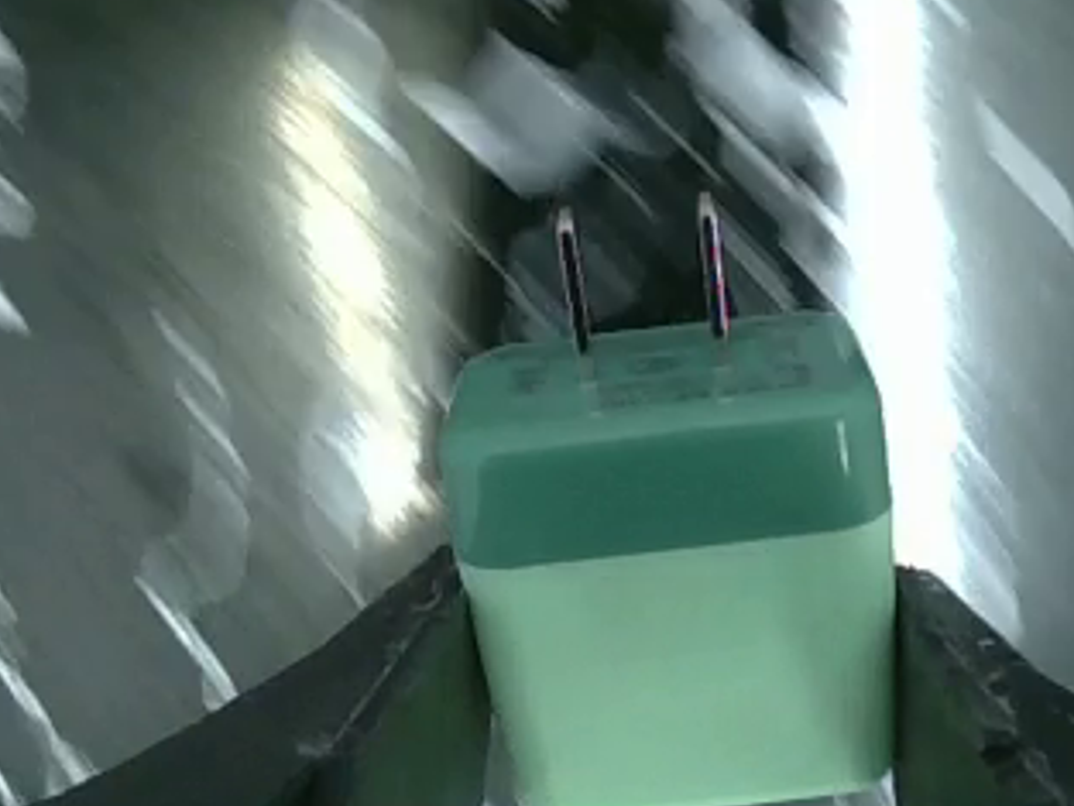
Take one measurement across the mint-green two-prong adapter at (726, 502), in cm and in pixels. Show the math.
Actual size ≈ 3.9 cm
Edges: (456, 535), (885, 484)
Apparent size = √((885 − 456)² + (535 − 484)²) = 432 px
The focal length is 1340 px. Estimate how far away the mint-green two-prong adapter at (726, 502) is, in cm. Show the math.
Distance = focal length × actual size / apparent size = 1340 × 3.9 / 432 = 12.1 cm
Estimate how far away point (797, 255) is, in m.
0.161
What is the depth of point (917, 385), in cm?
16.9
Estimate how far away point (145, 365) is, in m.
0.162
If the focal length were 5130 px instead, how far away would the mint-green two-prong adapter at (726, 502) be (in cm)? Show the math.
Distance = focal length × actual size / apparent size = 5130 × 3.9 / 432 = 46.3 cm
